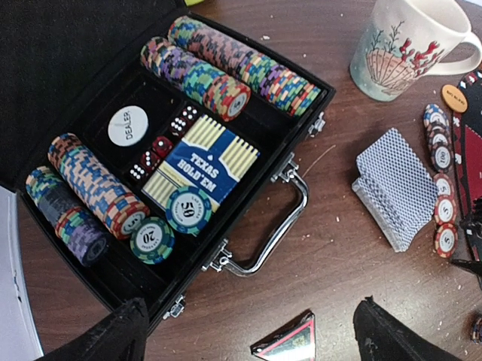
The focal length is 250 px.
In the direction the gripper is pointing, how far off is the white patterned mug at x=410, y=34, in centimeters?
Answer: The white patterned mug at x=410, y=34: 13.8 centimeters.
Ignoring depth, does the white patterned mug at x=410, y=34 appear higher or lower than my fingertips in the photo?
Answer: The white patterned mug at x=410, y=34 is higher in the photo.
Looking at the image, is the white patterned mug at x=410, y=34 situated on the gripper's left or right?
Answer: I'm going with right.
